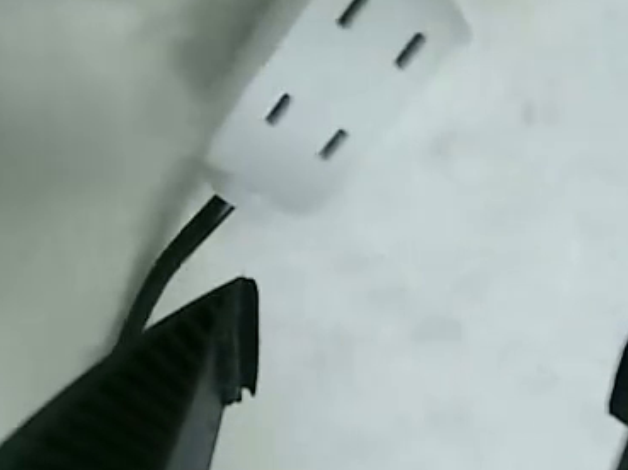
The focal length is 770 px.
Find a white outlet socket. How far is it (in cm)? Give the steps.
Position in the image: (341, 75)
Opposite edges: (257, 24), (381, 133)
Apparent size = √((381 - 257)² + (133 - 24)²) = 165 px
Physical size ≈ 3.2 cm
Depth = focal length × physical size / apparent size = 770 × 3.2 / 165 = 14.9 cm
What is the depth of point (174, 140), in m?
0.157
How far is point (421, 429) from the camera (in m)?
0.193
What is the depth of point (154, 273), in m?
0.171
